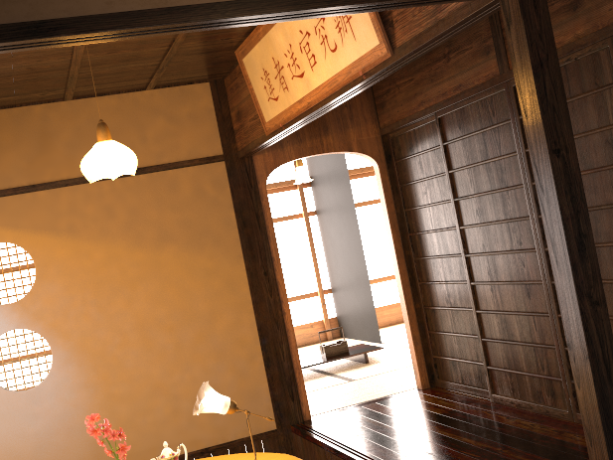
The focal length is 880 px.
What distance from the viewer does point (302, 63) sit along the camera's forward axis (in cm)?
467

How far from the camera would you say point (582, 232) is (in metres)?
2.81

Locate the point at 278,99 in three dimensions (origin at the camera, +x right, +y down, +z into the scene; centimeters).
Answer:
(-16, -77, 522)

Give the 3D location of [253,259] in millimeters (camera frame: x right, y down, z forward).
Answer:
(-387, 219, 6481)

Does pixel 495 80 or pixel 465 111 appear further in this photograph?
pixel 465 111

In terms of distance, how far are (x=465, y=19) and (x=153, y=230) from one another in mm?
3632

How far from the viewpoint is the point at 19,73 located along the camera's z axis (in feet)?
17.0

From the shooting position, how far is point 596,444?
2838mm

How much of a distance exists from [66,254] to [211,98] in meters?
1.53

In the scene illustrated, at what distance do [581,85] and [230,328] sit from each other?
3111 millimetres

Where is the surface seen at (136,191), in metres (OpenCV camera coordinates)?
(-1.21, -0.28, 6.26)

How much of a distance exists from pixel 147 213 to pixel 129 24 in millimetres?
3936

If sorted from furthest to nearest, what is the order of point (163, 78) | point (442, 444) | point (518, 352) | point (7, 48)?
point (163, 78), point (518, 352), point (442, 444), point (7, 48)

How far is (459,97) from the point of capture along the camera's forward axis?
5588 millimetres

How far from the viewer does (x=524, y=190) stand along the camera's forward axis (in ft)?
16.8

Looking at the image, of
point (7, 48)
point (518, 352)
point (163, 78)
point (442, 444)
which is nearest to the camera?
point (7, 48)

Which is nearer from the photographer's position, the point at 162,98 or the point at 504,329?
the point at 504,329

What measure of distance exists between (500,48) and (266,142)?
163cm

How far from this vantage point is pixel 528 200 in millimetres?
5076

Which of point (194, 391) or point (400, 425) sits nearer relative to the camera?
point (400, 425)

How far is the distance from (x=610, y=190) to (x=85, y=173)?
3.39m

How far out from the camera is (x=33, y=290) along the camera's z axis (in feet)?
19.7

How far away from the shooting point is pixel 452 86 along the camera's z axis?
18.6ft
